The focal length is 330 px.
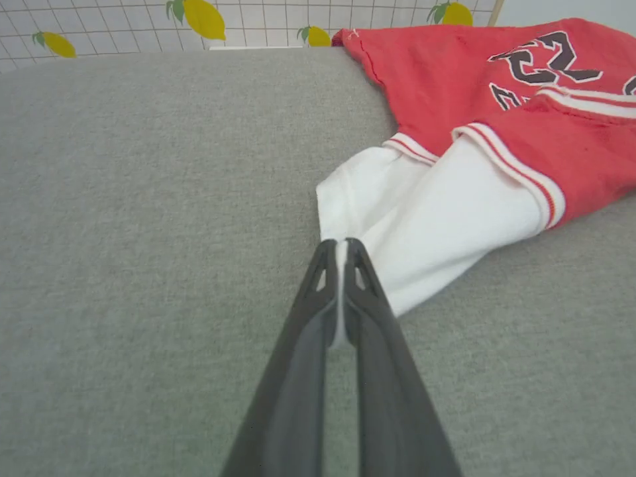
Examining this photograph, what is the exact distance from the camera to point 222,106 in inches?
9.09

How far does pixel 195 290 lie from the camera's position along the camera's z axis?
150 millimetres

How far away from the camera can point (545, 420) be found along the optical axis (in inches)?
4.84

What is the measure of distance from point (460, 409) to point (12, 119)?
0.338 meters

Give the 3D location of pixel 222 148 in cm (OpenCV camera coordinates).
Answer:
(-6.0, -5.7, 20.3)

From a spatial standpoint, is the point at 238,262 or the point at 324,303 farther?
the point at 238,262

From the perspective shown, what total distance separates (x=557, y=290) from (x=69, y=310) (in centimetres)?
22.6

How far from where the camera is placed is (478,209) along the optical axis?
0.138 meters

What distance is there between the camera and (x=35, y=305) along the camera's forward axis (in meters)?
0.147

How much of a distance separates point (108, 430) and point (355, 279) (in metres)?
0.111

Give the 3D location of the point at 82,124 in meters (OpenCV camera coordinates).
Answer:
(-0.164, -0.080, 0.222)

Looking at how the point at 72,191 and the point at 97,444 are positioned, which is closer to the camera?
the point at 97,444

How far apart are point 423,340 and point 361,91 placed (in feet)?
0.631

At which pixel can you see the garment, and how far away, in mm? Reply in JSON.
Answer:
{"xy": [436, 218], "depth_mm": 137}

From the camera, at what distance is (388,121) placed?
222mm

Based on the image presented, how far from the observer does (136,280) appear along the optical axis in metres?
0.153

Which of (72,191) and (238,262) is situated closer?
(238,262)

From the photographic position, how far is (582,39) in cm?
28.9
